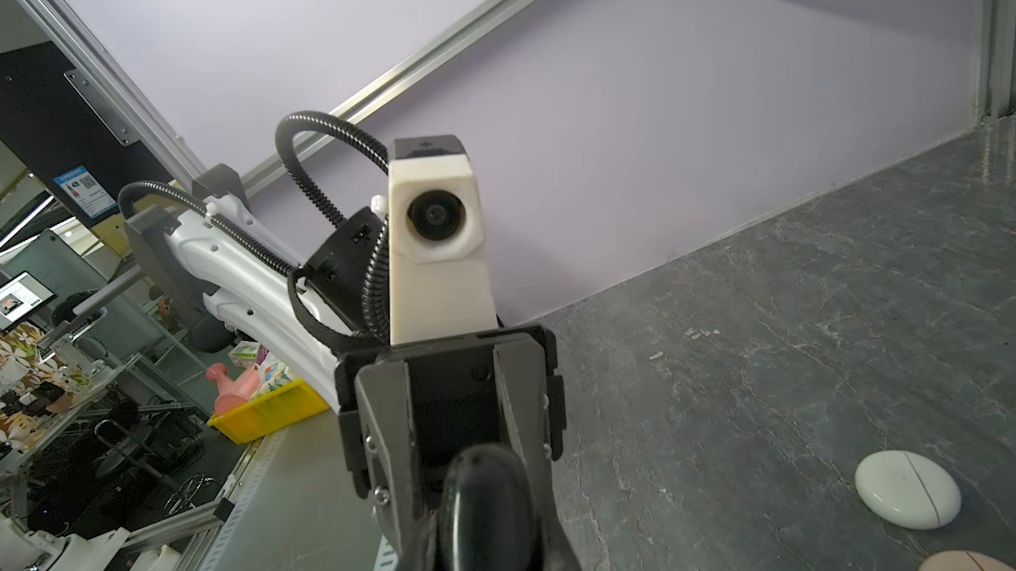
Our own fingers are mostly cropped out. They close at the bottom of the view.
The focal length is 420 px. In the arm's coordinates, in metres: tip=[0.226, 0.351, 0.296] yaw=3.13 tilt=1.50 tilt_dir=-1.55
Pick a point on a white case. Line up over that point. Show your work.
White case: pixel (906, 490)
Spot straight below the gripper: (479, 543)
Offset right in the picture: about 0.175 m
Offset up in the picture: about 0.119 m
Picture right, in the arm's axes = (cos(yaw), sin(yaw)) = (cos(3.13), sin(3.13)) = (-1.000, 0.012)
Picture up, in the arm's axes = (-sin(yaw), cos(yaw)) = (-0.012, -1.000)
Move = offset right * picture right + offset up * picture up = 0.175 * (-1.000, 0.012) + 0.119 * (-0.012, -1.000) = (-0.176, -0.117) m
Target = tip + move = (0.226, 0.351) + (-0.176, -0.117) = (0.050, 0.234) m
Length of the move = sqrt((-0.176)^2 + (-0.117)^2) = 0.211 m
Lined up before moving (within 0.02 m)? 0.211 >= 0.02, so no
